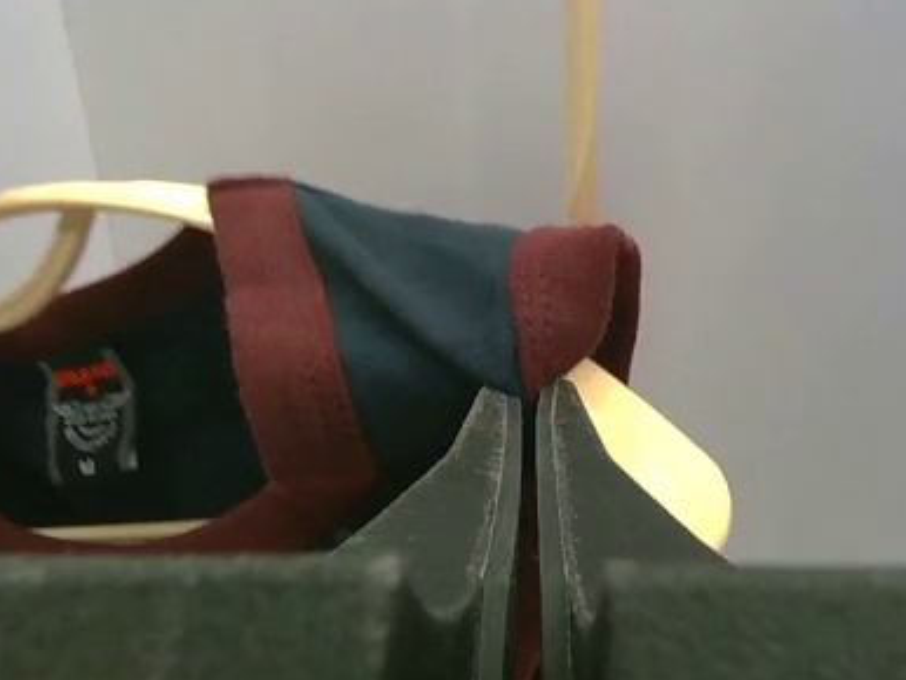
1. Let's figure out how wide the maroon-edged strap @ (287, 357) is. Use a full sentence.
Side to side, the width of the maroon-edged strap @ (287, 357) is about 1.7 cm.
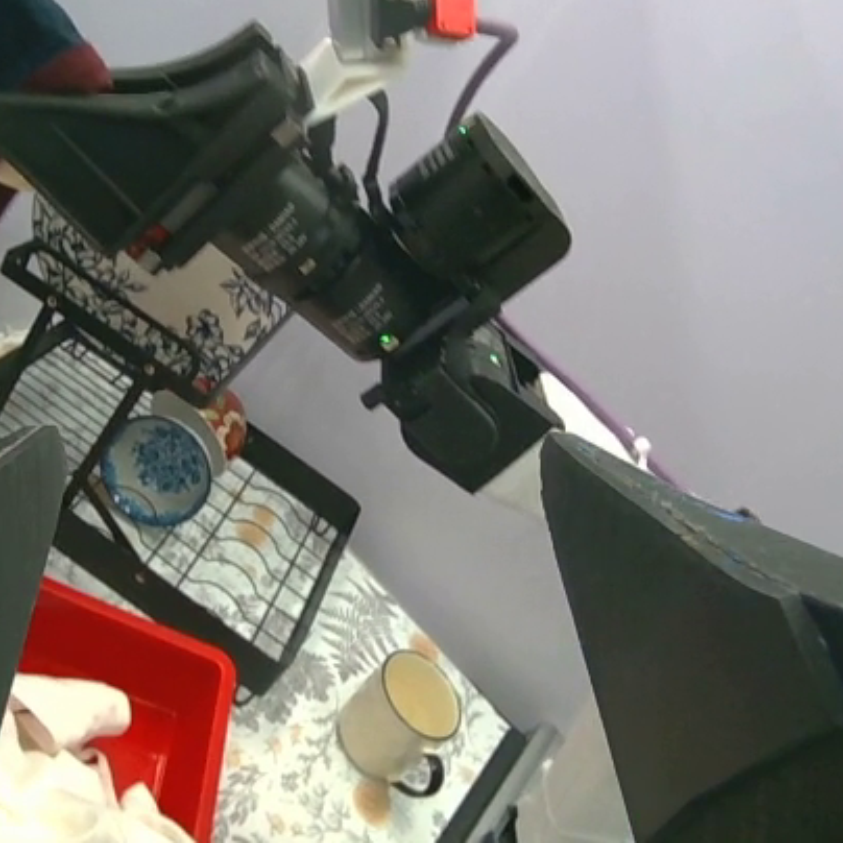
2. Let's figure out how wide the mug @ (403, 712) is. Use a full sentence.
Side to side, the width of the mug @ (403, 712) is about 9.6 cm.
